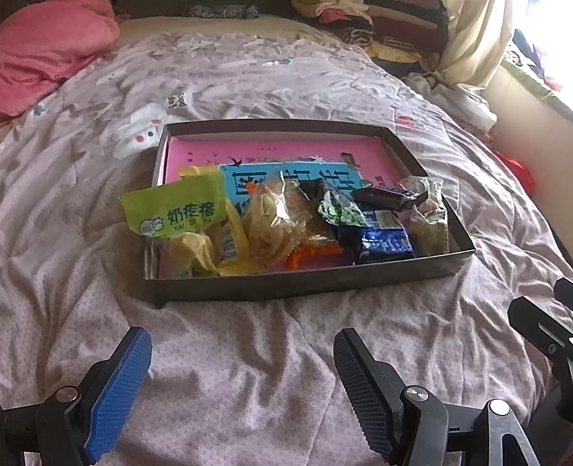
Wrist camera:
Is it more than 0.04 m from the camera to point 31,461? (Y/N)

Y

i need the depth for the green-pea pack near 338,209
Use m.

0.255 m

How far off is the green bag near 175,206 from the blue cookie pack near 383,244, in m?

0.173 m

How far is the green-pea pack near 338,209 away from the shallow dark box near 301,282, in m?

0.072 m

